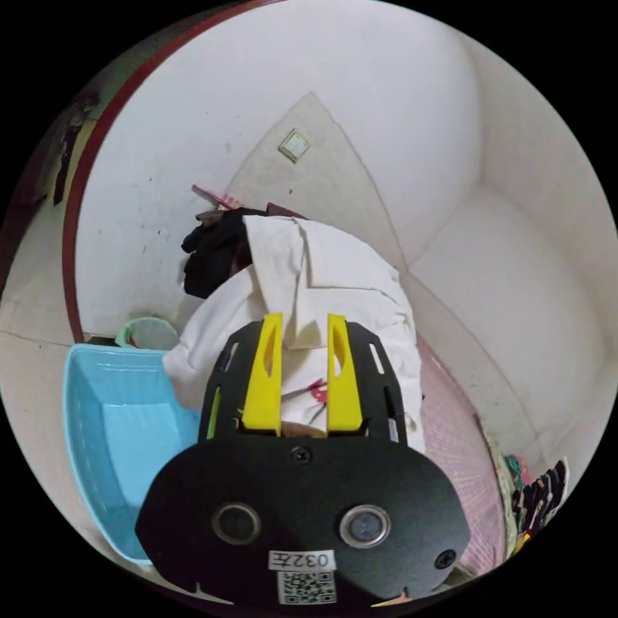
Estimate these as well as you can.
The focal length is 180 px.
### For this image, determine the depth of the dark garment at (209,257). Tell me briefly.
26.3 centimetres from the camera.

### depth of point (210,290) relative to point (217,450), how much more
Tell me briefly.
About 22.3 centimetres.

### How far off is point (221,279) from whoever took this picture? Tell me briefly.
25.8 centimetres, roughly.

